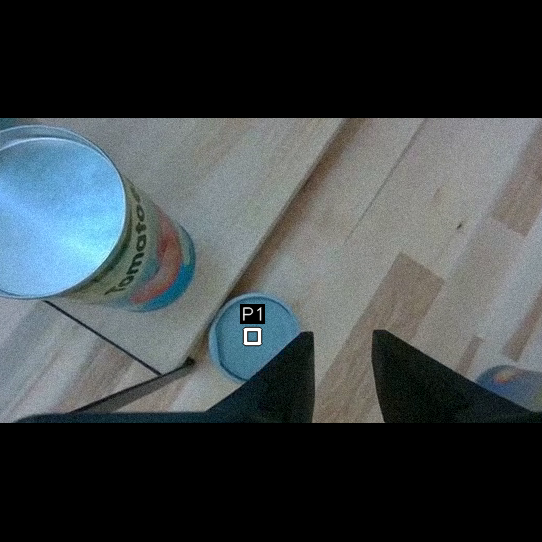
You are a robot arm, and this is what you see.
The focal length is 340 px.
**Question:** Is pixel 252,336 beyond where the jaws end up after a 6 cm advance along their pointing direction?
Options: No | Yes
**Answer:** Yes

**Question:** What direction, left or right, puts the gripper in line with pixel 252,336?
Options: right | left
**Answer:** left

